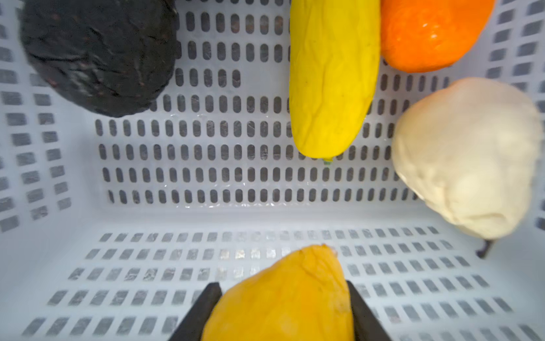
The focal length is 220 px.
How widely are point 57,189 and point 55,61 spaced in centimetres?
9.0

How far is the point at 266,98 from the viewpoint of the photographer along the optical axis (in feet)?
0.523

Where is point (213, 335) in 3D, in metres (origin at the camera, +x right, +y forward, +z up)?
(-0.017, 0.063, -0.044)

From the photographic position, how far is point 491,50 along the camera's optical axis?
14.4 cm

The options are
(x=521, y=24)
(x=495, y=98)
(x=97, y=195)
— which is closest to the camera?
(x=495, y=98)

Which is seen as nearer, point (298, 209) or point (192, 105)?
point (192, 105)

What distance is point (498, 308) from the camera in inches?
4.57

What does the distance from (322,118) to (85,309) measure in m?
0.153

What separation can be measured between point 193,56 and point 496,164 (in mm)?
180

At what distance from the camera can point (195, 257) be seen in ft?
0.468

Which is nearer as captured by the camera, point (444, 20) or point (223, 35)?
point (444, 20)

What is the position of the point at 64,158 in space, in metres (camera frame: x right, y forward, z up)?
(-0.138, 0.147, 0.008)

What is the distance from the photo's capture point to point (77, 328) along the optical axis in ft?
0.347

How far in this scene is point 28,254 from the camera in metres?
0.130

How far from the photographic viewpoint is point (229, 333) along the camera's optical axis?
6.1cm

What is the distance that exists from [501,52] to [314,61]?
128 mm

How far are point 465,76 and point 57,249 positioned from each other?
0.298m

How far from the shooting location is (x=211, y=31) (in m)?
0.146

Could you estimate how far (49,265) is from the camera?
133 millimetres

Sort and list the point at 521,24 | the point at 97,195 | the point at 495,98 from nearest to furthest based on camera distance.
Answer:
1. the point at 495,98
2. the point at 521,24
3. the point at 97,195

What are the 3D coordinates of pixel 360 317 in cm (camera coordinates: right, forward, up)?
(2.9, 7.2, -4.5)

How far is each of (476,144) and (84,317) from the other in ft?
0.661

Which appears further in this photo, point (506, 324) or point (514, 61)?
point (514, 61)
